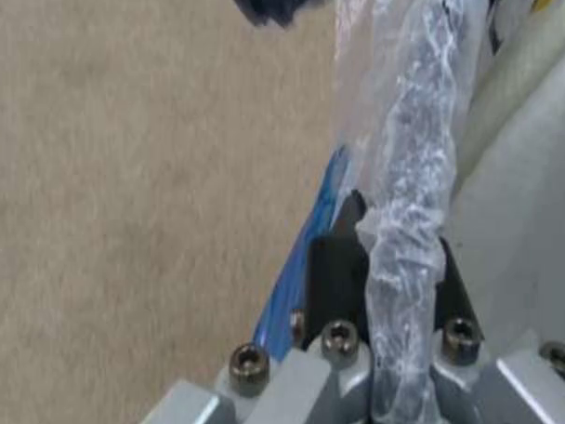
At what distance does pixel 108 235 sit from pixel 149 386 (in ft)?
0.41

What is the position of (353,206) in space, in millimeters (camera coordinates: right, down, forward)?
(19, -1, 117)

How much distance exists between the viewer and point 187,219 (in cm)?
47.2

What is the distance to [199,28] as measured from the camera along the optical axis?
0.60 meters

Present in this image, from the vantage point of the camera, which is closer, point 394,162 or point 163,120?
point 394,162

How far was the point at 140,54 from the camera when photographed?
0.57 m

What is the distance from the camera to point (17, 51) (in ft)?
1.87

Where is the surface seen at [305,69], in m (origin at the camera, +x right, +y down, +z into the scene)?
(0.030, -0.135, 0.575)

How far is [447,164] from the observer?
0.10 metres

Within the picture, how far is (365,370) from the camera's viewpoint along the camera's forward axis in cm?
9.0

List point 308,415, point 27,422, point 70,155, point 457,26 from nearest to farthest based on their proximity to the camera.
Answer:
point 308,415 → point 457,26 → point 27,422 → point 70,155

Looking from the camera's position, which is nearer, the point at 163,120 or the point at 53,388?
the point at 53,388

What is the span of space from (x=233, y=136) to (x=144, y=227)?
12.5 cm

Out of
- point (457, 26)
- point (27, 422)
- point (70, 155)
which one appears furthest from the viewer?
point (70, 155)

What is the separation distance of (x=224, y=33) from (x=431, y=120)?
536mm

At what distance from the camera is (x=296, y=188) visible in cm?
50.0

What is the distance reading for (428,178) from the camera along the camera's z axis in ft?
0.32

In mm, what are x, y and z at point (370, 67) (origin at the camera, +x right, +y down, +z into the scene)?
(24, -30, 123)

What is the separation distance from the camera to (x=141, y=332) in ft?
1.39

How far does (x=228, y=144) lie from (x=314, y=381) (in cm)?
44.6

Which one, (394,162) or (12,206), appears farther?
(12,206)

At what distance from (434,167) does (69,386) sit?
39.6 centimetres
